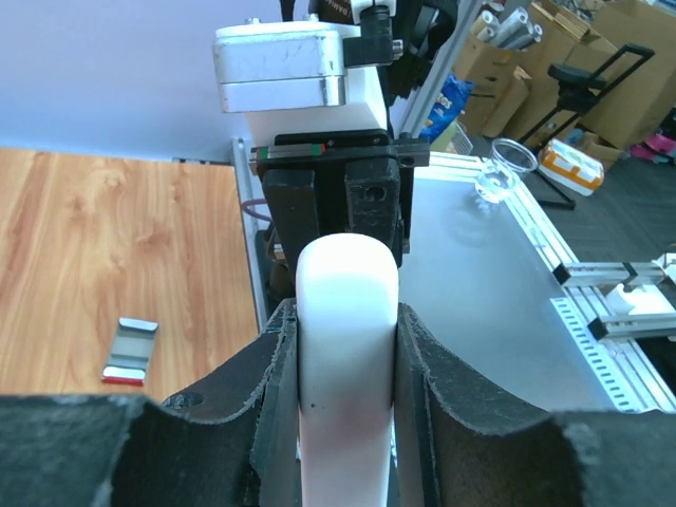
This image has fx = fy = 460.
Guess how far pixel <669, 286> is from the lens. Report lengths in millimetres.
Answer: Approximately 826 millimetres.
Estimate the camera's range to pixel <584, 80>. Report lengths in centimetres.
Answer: Approximately 218.4 centimetres.
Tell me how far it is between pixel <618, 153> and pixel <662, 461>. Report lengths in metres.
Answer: Approximately 3.516 metres.
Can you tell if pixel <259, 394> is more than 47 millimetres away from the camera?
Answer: Yes.
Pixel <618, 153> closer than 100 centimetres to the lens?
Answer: No.
